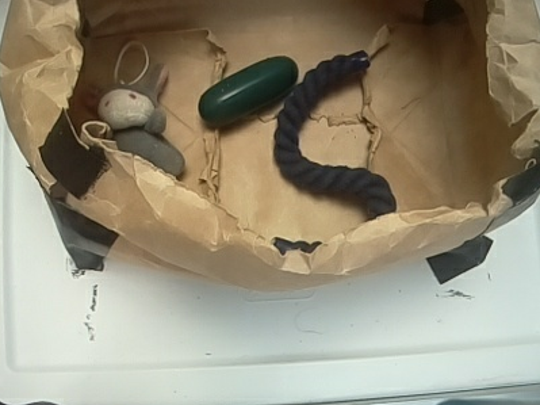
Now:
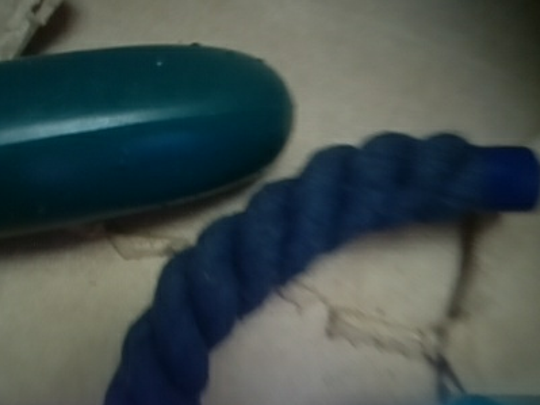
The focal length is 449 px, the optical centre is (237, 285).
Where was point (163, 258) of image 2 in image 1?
[275, 118]
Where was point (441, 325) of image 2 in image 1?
[361, 110]
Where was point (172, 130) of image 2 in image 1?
[271, 78]
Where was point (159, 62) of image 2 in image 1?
[262, 65]
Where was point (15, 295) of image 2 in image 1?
[239, 140]
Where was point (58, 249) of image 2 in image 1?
[246, 125]
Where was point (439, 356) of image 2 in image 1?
[363, 119]
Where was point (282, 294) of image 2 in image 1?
[311, 117]
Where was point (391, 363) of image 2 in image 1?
[350, 127]
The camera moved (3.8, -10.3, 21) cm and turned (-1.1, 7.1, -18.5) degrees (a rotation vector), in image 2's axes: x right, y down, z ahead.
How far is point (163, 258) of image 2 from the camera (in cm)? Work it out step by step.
In image 1: (275, 118)
Lens distortion: small
Corrected for the turn = (275, 118) rotated by (1.1, -7.1, 18.5) degrees = (273, 122)
Parallax in y = 122 − 258 = -136 px
Pixels from centre = 122 − 285 = -163 px
Depth = (focal length × move down − pixels from centre × move ahead) ÷ parallax = (449 × (-10.3) − (-163) × 21) ÷ (-136) = (-4624.7 − (-3423)) ÷ (-136) = -1201.7 ÷ (-136) = 8.8 cm
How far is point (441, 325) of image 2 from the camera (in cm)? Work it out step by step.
In image 1: (361, 110)
Lens distortion: small
Corrected for the turn = (361, 110) rotated by (1.1, -7.1, 18.5) degrees = (353, 145)
Parallax in y = 145 − 325 = -180 px
Pixels from centre = 145 − 285 = -140 px
Depth = (focal length × move down − pixels from centre × move ahead) ÷ parallax = (449 × (-10.3) − (-140) × 21) ÷ (-180) = (-4624.7 − (-2940)) ÷ (-180) = -1684.7 ÷ (-180) = 9.4 cm
